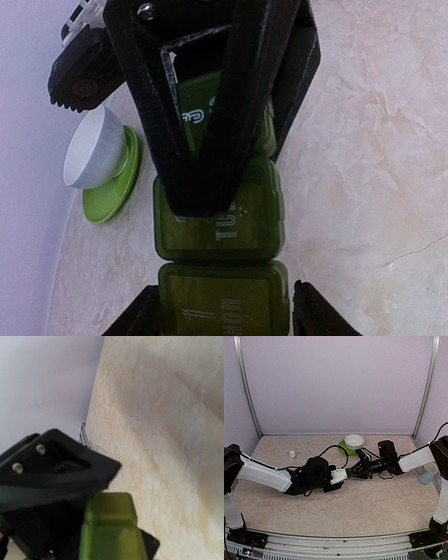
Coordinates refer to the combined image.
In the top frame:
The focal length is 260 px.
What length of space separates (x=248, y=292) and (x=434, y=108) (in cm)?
18.1

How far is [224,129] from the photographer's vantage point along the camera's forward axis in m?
0.07

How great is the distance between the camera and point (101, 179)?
315 millimetres

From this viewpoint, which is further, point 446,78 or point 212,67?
point 446,78

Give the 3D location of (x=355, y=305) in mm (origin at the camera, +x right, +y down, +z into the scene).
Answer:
(83, 87, 138)

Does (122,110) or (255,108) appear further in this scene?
(122,110)

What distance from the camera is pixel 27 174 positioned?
1.338ft

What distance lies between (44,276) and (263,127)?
570mm

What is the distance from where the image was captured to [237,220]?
71 mm

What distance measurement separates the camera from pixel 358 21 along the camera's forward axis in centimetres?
20.8

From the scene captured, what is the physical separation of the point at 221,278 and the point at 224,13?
78mm

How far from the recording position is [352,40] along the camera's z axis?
0.676 ft

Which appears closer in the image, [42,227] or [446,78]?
[446,78]

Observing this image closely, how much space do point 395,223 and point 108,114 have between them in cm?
32.2

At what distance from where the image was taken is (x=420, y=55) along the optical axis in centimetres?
16.0

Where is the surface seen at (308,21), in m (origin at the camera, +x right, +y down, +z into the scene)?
(0.034, -0.058, 0.091)

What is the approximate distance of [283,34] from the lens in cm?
6.2
